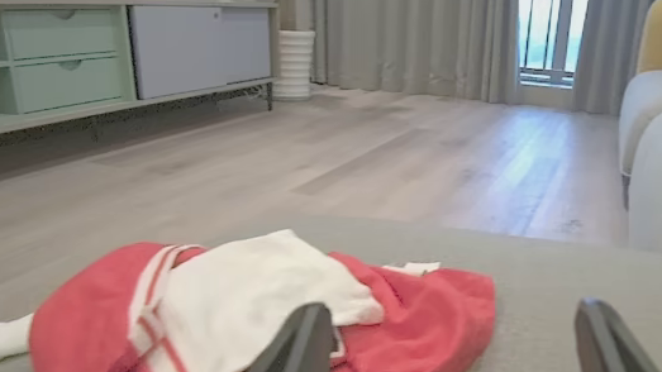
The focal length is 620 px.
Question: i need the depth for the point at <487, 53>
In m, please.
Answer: Approximately 3.82 m.

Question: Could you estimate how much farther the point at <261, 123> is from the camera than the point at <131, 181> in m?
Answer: Just about 0.90 m.

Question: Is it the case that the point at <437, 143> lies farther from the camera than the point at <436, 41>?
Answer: No.

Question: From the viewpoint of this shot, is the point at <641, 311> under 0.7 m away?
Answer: Yes.

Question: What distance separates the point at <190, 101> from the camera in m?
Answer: Approximately 3.40 m.

